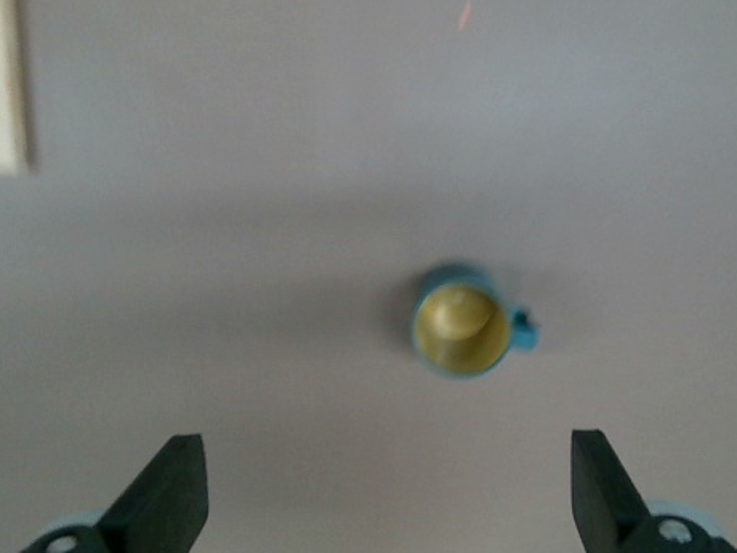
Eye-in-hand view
- Give a pixel on the cup, and its distance along the optical axis in m.
= [463, 326], 0.590 meters
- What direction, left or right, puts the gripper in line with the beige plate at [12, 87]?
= Not in the image
